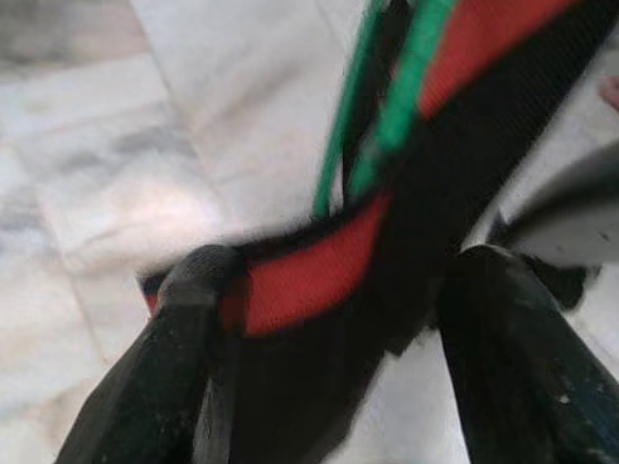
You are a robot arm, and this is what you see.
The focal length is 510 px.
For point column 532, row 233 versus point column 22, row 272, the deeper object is point column 22, row 272.
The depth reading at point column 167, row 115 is 90.9 cm.
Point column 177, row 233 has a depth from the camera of 84.3 cm.
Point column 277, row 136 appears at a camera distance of 89.9 cm.
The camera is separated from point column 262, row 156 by 88.7 cm.
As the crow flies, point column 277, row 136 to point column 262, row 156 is 4.7 cm.
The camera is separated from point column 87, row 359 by 77.3 cm.
